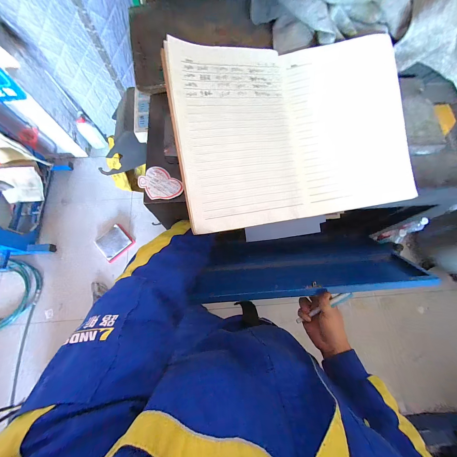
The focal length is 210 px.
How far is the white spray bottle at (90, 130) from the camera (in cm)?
150.5
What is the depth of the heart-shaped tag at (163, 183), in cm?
33.4
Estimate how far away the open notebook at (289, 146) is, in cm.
31.4
